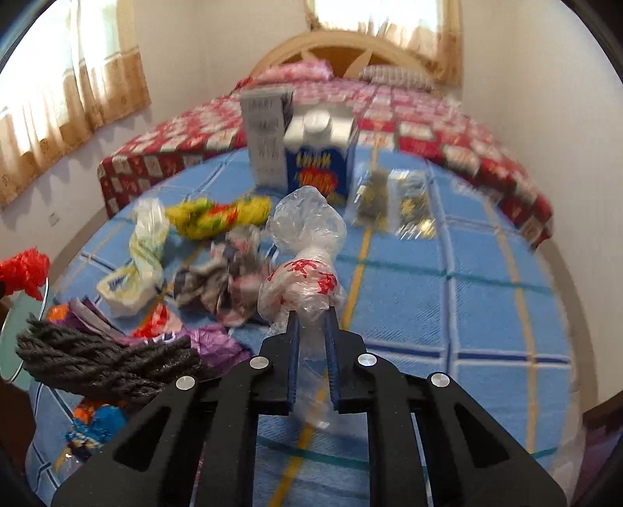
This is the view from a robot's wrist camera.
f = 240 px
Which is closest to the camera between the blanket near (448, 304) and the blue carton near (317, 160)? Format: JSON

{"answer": "blanket"}

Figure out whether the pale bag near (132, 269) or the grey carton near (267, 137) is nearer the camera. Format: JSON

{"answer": "pale bag"}

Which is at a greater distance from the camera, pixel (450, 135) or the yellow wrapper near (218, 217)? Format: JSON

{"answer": "pixel (450, 135)"}

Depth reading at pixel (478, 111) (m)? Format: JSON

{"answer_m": 1.607}

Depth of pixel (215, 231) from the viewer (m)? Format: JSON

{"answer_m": 0.226}

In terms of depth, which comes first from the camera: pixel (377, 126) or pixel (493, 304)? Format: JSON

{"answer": "pixel (493, 304)"}

